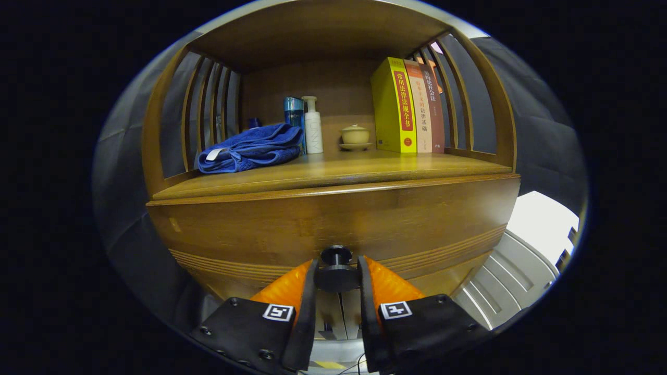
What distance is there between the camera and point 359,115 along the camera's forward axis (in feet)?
1.521

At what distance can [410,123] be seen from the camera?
11.81 inches

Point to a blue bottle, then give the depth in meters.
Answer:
(294,119), 0.382 meters

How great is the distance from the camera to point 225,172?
0.761 feet

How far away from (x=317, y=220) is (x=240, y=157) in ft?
0.582

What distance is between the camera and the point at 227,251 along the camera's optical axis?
14.1 cm

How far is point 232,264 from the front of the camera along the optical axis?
146 mm

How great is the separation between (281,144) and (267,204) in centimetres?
16.6

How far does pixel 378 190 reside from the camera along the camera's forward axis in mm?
134

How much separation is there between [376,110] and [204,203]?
0.468 metres

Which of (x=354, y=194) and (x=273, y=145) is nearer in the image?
(x=354, y=194)

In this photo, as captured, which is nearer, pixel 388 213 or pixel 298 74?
pixel 388 213

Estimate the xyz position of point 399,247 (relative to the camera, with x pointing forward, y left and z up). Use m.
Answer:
(0.153, -0.060, -0.059)

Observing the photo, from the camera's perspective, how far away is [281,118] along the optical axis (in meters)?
0.460

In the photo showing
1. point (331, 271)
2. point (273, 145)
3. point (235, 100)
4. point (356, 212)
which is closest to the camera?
point (331, 271)

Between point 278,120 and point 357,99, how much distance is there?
257 mm

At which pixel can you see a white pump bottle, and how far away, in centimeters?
(313, 126), 40.6 centimeters

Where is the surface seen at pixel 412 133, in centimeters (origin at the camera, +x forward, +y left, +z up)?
(30.7, -15.3, 14.3)

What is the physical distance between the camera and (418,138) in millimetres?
310
